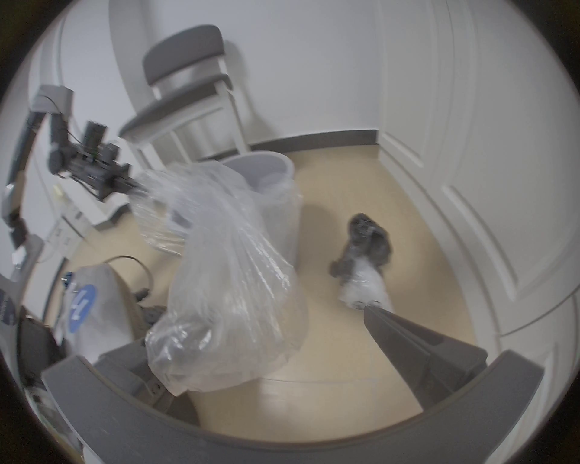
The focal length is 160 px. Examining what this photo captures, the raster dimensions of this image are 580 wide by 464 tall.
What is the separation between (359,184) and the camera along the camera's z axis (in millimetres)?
560

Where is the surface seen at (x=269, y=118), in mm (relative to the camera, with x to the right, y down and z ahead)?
(-111, -619, 731)

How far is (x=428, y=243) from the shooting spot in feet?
1.127

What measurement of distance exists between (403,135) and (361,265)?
1.583 feet

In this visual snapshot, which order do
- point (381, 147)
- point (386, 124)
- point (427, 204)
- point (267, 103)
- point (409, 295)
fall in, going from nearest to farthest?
point (409, 295) → point (427, 204) → point (386, 124) → point (381, 147) → point (267, 103)

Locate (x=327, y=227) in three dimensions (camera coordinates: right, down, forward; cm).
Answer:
(11.3, -1.4, 45.0)

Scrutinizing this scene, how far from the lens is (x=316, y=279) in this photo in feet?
1.158

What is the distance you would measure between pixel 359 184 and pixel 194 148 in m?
0.993

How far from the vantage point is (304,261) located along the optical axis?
0.392 metres

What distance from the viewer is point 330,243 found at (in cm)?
41.3

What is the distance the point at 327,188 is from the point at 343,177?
0.106m

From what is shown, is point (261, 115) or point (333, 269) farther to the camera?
point (261, 115)

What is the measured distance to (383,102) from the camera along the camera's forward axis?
1.471 feet

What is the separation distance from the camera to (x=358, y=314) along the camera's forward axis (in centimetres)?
28.2

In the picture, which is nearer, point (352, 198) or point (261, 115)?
point (352, 198)

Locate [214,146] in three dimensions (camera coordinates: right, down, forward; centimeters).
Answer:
(-46.8, -53.7, 83.8)

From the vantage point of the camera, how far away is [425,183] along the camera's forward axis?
34.7 cm

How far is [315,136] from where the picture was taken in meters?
0.798

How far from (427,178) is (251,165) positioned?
1.535 ft

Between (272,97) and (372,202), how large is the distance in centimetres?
71.4

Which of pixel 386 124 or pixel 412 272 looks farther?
pixel 386 124

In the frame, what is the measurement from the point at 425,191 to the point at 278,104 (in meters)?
0.779

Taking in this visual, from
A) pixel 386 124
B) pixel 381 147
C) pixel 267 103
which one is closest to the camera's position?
pixel 386 124
